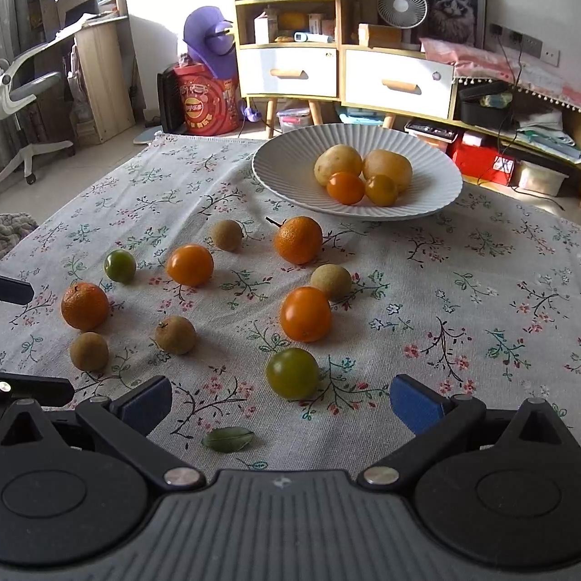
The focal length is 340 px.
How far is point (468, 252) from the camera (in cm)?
26.4
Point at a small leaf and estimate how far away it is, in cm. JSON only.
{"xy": [228, 438], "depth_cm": 17.1}
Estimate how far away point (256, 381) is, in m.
0.196
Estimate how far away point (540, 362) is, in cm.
18.3
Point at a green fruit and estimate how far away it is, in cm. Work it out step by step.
Location: (292, 372)
Edge pixels: (265, 374), (320, 374)
Span in the image = 320 − 265 = 55 px
Physical span ≈ 3.0 cm
Distance from the camera = focal length × physical span ÷ span in the image = 340 × 3.0 ÷ 55 = 18.5 cm
